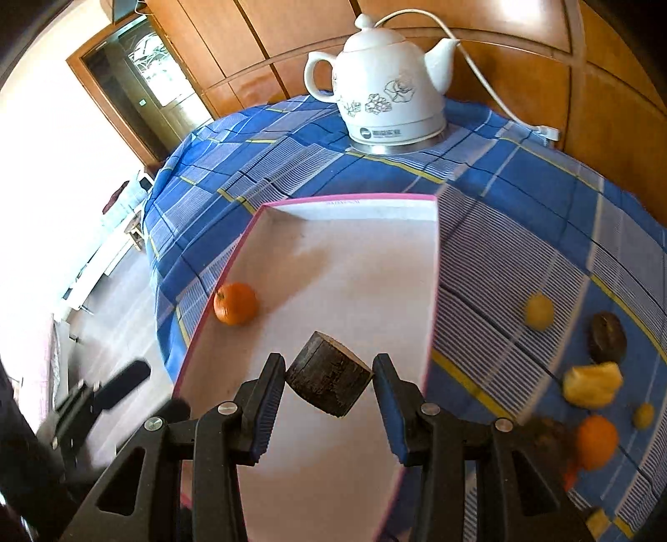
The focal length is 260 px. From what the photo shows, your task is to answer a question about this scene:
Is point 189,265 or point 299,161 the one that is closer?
point 189,265

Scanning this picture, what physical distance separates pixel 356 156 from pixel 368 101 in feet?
0.287

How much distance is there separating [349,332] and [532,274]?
165 mm

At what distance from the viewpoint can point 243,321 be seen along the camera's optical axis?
0.215 m

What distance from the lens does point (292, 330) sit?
21.0 cm

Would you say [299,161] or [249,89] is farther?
[249,89]

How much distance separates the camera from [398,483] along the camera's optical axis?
10.6cm

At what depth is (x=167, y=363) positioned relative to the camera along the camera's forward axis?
0.884 feet

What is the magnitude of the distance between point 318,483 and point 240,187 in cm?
40.3

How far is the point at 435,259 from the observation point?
168 mm

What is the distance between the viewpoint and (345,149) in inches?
13.40

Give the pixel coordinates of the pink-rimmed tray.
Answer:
[433, 267]

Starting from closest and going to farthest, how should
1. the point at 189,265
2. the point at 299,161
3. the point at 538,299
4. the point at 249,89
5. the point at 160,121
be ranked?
1. the point at 538,299
2. the point at 189,265
3. the point at 299,161
4. the point at 249,89
5. the point at 160,121

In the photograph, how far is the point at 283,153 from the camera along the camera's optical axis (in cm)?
37.9

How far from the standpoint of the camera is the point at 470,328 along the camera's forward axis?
0.166 metres

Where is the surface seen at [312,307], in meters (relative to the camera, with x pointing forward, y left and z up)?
(0.216, 0.013, -0.013)

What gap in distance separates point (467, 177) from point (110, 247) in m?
2.511

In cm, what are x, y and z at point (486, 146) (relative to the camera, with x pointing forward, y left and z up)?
(25.5, -21.3, 19.4)
